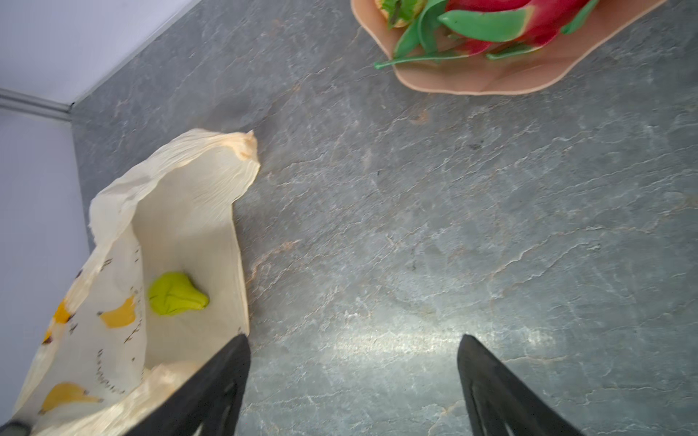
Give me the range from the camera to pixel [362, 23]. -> 23.7 centimeters.
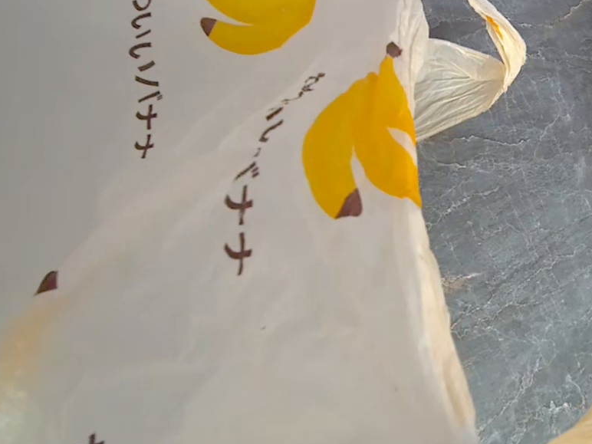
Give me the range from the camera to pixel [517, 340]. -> 36.8 centimeters.
